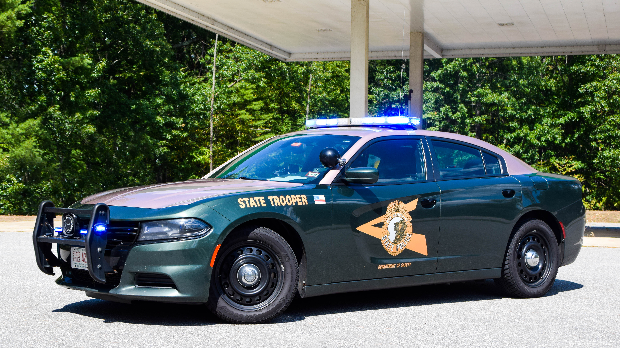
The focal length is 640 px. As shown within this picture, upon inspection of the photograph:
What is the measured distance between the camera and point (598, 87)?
35375 millimetres

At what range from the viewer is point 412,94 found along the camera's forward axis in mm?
19000

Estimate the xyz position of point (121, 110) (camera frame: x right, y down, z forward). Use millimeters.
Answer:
(-10324, -3510, 34938)

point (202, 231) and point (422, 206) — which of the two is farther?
point (422, 206)

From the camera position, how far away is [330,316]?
546 cm

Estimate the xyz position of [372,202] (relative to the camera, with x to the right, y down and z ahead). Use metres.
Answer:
(0.54, 0.25, 5.52)

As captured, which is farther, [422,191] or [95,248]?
[422,191]

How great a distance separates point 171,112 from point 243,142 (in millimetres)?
7487

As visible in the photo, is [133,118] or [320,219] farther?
[133,118]

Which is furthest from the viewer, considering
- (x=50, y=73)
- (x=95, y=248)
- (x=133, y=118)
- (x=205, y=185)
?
(x=133, y=118)

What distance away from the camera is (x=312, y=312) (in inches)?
221

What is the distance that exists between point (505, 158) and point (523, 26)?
11.6 m

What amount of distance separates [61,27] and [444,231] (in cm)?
2862

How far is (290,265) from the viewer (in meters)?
5.07

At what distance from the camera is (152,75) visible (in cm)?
3619

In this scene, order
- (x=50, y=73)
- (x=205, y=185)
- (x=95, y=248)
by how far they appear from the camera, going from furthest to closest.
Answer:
(x=50, y=73), (x=205, y=185), (x=95, y=248)

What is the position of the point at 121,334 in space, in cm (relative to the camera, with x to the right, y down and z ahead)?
(-136, 116, 459)

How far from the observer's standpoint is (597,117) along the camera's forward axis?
36.0 m

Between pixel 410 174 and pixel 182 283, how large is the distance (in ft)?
7.87

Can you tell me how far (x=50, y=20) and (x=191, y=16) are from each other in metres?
16.0

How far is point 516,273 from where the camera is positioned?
6.43 metres

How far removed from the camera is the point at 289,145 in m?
6.08

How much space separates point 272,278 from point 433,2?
11229 mm
